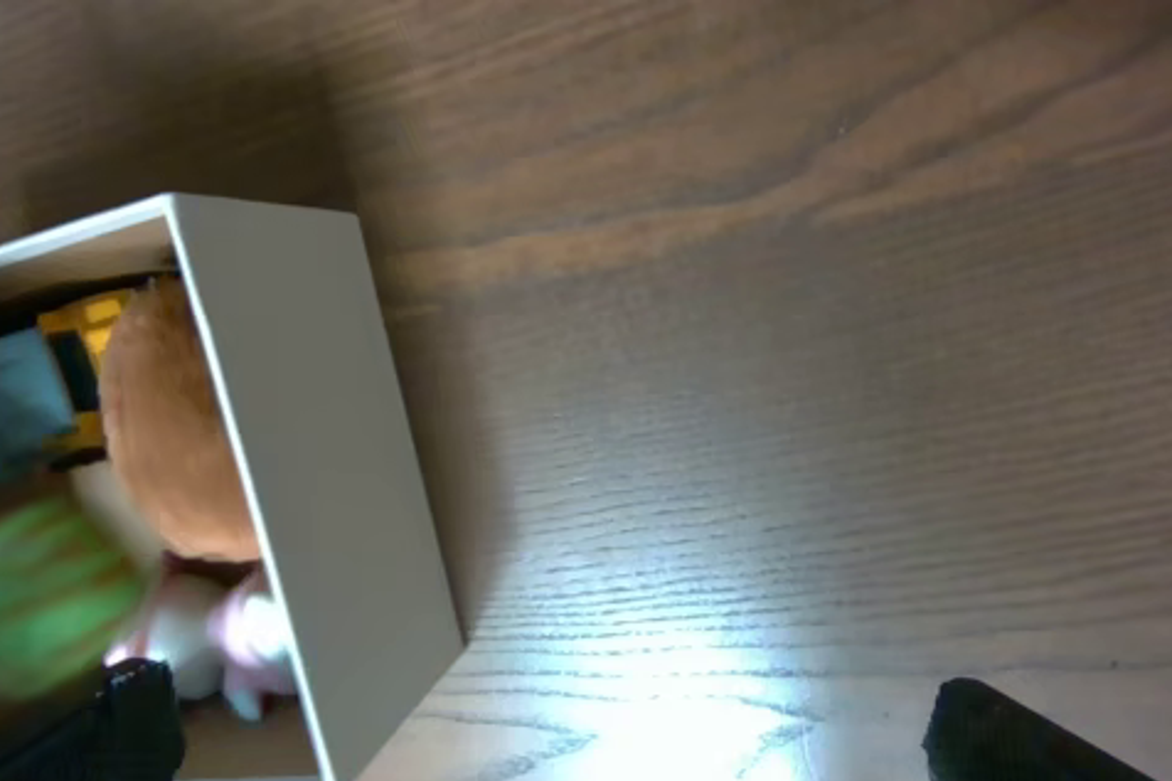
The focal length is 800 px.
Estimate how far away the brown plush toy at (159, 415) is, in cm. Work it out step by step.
True span ≈ 8.7 cm
Edge pixels: (128, 307), (201, 557)
Apparent span = √((201 - 128)² + (557 - 307)²) = 260 px
Depth = focal length × true span / apparent span = 800 × 8.7 / 260 = 26.8 cm
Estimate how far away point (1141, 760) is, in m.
0.272
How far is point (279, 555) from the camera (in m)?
0.242
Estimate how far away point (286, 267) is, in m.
0.267
